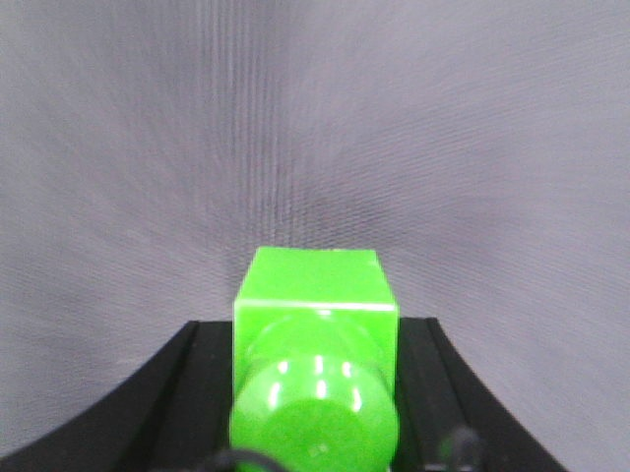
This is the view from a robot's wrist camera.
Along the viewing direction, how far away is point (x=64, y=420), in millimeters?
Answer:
About 179 millimeters from the camera.
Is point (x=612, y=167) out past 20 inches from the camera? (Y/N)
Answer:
N
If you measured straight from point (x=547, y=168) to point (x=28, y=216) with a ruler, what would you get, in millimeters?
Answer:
My estimate is 182 millimeters.
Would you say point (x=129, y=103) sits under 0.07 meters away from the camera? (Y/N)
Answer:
N
